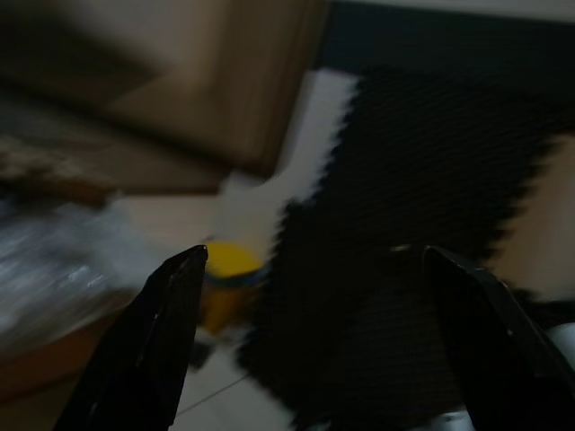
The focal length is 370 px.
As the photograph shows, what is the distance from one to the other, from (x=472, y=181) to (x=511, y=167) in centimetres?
8.9

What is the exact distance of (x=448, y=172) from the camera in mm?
888

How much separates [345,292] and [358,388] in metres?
0.23

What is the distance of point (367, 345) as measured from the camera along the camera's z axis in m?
0.88

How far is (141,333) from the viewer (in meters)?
0.07

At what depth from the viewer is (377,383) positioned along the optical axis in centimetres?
86.5

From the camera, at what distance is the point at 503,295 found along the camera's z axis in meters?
0.08

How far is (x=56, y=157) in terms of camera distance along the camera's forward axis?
0.88 m

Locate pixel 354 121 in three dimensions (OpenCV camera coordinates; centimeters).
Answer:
(17.9, -26.2, 102.9)

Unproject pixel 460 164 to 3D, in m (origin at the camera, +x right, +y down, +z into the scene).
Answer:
(0.409, -0.121, 0.880)

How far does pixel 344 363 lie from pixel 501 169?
599 mm

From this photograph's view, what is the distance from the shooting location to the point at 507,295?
0.08 meters

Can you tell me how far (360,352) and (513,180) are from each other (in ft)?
1.78

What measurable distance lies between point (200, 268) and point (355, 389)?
901 mm

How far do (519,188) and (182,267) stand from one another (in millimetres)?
936

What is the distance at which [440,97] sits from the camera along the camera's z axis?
0.91 meters

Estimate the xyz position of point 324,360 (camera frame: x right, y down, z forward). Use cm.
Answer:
(8.6, 37.2, 93.0)

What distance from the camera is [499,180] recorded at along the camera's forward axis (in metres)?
0.85
